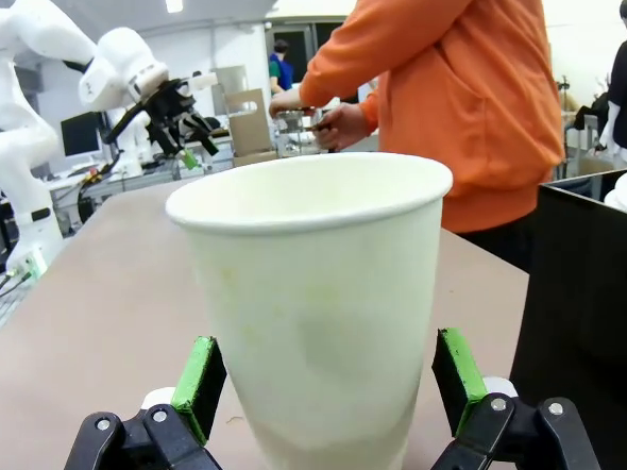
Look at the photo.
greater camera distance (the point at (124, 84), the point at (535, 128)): point at (124, 84)
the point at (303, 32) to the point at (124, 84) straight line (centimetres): 655.2
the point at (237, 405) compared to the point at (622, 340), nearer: point at (622, 340)
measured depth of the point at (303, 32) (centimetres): 629.9
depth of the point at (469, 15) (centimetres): 45.3
